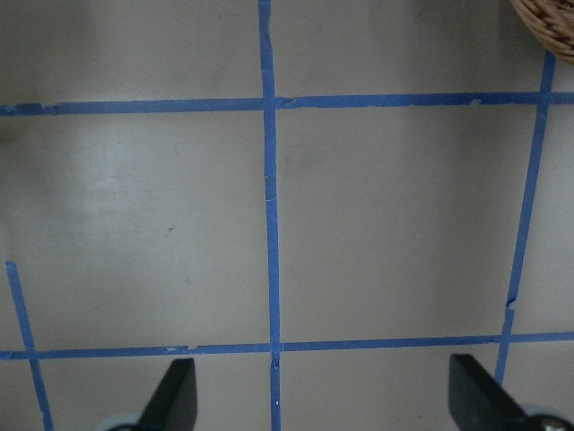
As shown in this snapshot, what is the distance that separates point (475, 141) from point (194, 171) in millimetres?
248

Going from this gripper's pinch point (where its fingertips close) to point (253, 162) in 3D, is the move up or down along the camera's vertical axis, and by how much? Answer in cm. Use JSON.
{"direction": "up", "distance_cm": 10.4}

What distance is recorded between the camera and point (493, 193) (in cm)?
38.1

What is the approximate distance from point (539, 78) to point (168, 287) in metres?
0.380

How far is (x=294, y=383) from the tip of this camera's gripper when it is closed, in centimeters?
30.3

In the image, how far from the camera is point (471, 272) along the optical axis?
1.330 feet

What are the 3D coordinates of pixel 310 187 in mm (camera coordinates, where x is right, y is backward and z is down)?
(20, -374, -25)

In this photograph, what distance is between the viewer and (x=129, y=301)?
0.404m

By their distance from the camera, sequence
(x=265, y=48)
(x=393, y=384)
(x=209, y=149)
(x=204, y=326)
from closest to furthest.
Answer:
1. (x=265, y=48)
2. (x=209, y=149)
3. (x=204, y=326)
4. (x=393, y=384)

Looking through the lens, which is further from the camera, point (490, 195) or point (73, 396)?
point (73, 396)

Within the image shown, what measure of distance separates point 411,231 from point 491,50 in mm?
166

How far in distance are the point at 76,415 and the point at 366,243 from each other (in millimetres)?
357

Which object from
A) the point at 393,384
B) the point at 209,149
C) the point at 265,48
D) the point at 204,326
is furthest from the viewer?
the point at 393,384

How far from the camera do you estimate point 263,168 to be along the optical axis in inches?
14.47

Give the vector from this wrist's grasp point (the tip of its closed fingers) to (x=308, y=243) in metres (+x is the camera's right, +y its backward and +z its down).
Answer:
(0.007, -0.231, -0.031)

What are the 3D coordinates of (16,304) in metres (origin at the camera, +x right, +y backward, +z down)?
(-0.264, -0.402, 0.086)

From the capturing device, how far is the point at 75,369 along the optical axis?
42.7 centimetres

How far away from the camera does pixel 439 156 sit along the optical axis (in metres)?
0.369

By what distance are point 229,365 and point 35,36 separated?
13.49 inches

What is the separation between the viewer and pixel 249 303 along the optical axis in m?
0.408

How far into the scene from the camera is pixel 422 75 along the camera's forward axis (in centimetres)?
34.8

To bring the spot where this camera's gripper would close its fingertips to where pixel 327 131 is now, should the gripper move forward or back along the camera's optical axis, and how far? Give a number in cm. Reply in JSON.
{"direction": "forward", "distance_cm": 19.9}

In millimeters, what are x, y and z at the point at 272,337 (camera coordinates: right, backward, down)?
(-17, -421, 123)

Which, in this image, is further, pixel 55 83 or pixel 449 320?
pixel 449 320

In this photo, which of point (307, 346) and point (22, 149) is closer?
point (22, 149)

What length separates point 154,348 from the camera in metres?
0.421

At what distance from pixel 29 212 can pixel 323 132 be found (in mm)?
272
